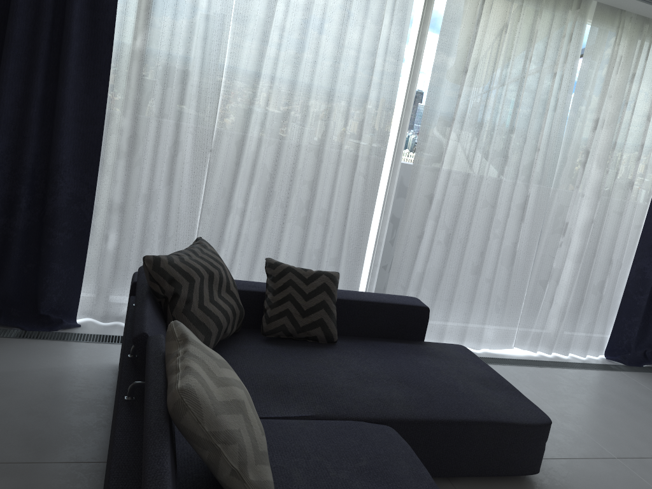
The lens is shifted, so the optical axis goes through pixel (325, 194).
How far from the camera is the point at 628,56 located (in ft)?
13.2

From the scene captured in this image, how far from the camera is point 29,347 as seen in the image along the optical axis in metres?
2.89

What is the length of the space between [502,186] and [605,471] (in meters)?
1.85

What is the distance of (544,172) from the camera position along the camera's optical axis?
3.99 m

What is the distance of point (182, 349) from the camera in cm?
168

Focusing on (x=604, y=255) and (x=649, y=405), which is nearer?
(x=649, y=405)

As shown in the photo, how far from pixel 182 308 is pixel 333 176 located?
153 cm

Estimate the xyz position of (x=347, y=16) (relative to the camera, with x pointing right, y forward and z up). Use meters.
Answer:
(0.13, 3.39, 1.07)

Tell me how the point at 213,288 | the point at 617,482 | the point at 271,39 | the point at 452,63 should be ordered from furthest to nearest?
the point at 452,63 → the point at 271,39 → the point at 617,482 → the point at 213,288

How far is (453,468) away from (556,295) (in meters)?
2.25

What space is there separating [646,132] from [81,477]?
4124 millimetres

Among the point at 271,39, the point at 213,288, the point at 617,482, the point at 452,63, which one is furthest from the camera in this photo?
the point at 452,63

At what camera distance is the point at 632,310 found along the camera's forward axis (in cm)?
442

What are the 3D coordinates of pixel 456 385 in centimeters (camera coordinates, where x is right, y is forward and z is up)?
(62, 265, -90)

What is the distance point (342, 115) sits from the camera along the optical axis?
11.6 feet

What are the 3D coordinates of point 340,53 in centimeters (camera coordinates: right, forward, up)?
(9, 342, 86)

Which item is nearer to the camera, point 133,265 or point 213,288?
point 213,288

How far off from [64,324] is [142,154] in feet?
3.44

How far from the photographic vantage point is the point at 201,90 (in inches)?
128

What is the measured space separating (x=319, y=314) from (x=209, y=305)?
63 centimetres

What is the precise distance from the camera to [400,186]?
12.9ft

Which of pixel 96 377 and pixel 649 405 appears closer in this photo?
pixel 96 377

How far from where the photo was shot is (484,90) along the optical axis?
371 centimetres
